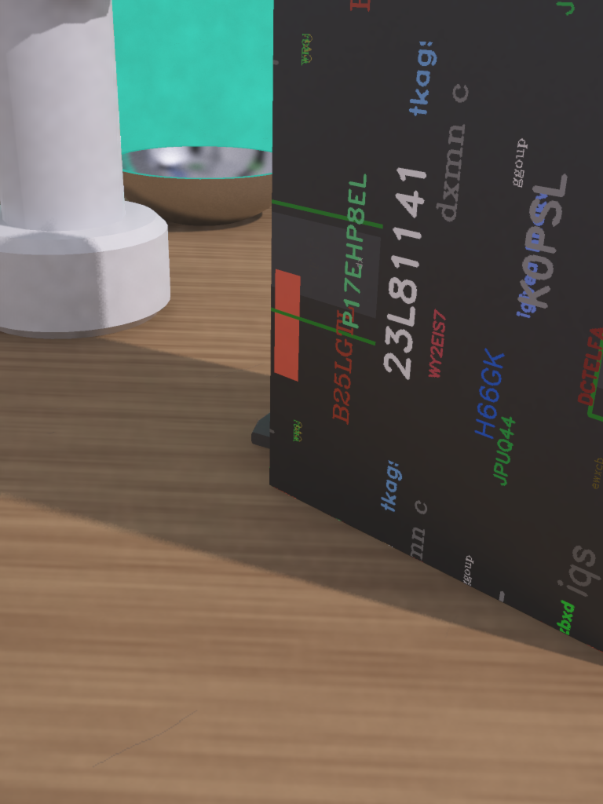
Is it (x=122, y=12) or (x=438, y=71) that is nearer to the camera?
(x=438, y=71)

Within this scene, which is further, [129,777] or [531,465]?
[531,465]

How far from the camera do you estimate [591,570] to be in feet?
0.52

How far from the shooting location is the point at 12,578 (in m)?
0.18

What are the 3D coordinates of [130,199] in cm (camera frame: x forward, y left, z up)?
(44.2, 8.7, 10.3)

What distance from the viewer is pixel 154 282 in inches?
12.32

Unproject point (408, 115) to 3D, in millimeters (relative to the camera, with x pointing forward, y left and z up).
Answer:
(156, -19, 51)

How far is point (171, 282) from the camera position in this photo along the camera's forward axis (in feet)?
1.20

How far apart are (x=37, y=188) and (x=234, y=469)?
13.3 centimetres

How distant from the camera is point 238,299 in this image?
0.35 m

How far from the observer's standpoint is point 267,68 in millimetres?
877

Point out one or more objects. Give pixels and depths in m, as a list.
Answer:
- bowl (199,193): 0.419 m

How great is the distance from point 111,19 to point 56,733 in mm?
236

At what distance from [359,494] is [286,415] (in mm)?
25

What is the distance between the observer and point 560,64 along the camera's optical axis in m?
0.14

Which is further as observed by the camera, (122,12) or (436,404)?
(122,12)

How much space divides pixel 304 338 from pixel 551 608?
7.6 cm

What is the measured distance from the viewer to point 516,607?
0.17 m
